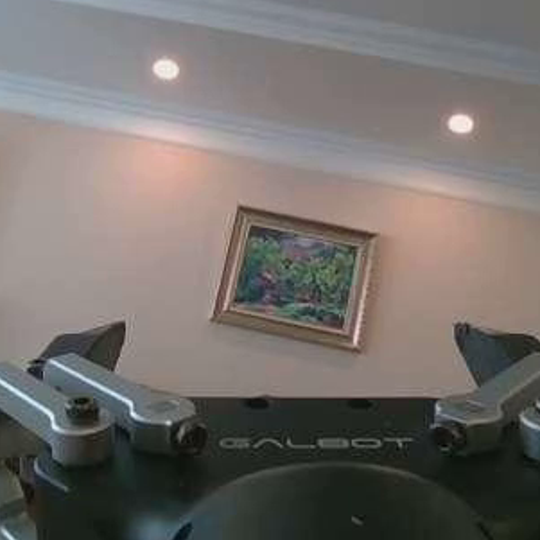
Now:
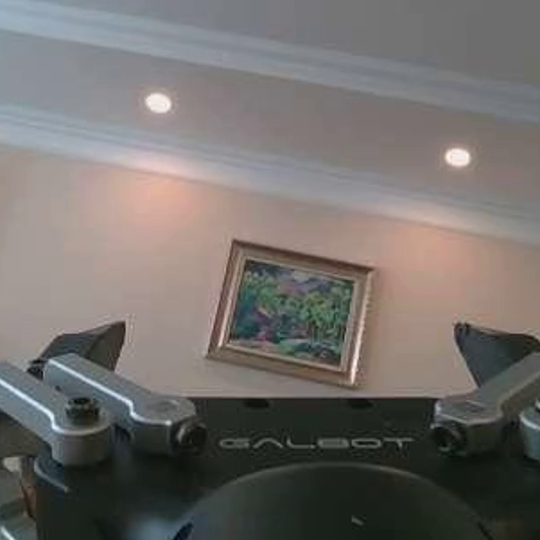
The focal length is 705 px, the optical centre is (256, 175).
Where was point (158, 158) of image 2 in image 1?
[165, 126]
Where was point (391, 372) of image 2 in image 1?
[394, 336]
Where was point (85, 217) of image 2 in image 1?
[92, 184]
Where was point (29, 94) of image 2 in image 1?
[38, 61]
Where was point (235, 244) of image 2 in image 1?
[241, 211]
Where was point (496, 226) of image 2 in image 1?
[497, 195]
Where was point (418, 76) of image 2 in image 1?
[423, 39]
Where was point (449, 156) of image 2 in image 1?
[452, 123]
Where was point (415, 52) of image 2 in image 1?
[420, 15]
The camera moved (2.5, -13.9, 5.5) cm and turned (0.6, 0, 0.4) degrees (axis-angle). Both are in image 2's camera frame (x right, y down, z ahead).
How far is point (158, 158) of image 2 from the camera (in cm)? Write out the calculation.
Same point in image 1: (165, 126)
Lens distortion: small
With the camera's turn undone = (165, 126) rotated by (-0.6, 0, -0.4) degrees = (165, 134)
Disparity in y = 134 − 158 = -24 px
Pixels from centre = 134 − 175 = -41 px
Depth = (focal length × move down − pixels from centre × move ahead) ÷ disparity = (705 × (-13.9) − (-41) × 5.5) ÷ (-24) = (-9799.5 − (-225.5)) ÷ (-24) = -9574 ÷ (-24) = 398.9 cm
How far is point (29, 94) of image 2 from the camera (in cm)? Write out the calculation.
Same point in image 1: (38, 61)
Lens distortion: small
With the camera's turn undone = (38, 61) rotated by (-0.6, 0, -0.4) degrees = (38, 70)
Disparity in y = 70 − 94 = -24 px
Pixels from centre = 70 − 175 = -105 px
Depth = (focal length × move down − pixels from centre × move ahead) ÷ disparity = (705 × (-13.9) − (-105) × 5.5) ÷ (-24) = (-9799.5 − (-577.5)) ÷ (-24) = -9222 ÷ (-24) = 384.2 cm
